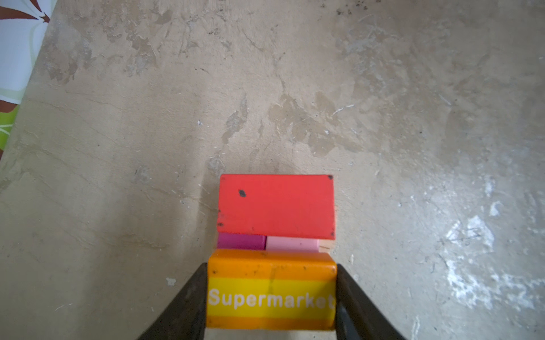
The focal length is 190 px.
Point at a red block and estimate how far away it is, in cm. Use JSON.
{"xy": [267, 204], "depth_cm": 9.8}
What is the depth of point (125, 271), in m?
0.15
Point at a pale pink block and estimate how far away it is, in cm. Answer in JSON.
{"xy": [277, 243], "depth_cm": 9.7}
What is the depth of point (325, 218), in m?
0.09
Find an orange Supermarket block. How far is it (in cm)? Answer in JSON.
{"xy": [269, 289], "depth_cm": 8.4}
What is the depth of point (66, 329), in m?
0.15
